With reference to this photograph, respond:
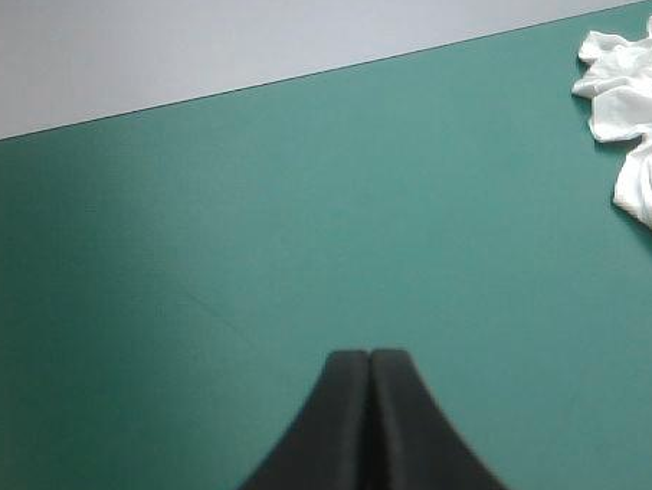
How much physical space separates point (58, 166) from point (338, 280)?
0.978 feet

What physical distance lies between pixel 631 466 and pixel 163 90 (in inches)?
23.05

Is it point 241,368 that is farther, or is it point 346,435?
point 241,368

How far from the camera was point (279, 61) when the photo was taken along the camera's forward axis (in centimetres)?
82.2

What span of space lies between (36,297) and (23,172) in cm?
14.9

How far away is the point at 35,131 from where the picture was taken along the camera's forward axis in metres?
0.725

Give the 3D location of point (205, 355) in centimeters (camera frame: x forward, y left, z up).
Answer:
(57.3, 9.5, -8.7)

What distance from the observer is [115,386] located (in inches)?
21.99

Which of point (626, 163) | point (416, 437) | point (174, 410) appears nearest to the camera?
point (416, 437)

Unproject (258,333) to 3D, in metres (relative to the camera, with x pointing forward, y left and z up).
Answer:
(0.584, 0.054, -0.072)

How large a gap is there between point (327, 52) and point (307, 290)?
0.348 metres

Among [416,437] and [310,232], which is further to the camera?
[310,232]

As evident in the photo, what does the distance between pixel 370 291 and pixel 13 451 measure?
0.949 feet

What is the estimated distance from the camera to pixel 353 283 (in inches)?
24.12

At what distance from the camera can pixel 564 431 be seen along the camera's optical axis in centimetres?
53.0

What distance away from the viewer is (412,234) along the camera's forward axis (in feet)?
2.115

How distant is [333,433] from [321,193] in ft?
1.935

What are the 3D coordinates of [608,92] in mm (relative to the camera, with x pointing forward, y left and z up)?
(727, -295, 159)

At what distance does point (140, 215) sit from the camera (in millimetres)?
660

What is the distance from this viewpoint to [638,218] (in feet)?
2.137

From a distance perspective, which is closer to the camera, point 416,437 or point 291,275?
point 416,437

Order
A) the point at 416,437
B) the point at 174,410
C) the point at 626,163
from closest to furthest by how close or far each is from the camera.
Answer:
the point at 416,437 → the point at 174,410 → the point at 626,163

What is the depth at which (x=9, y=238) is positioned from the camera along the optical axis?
2.117 feet
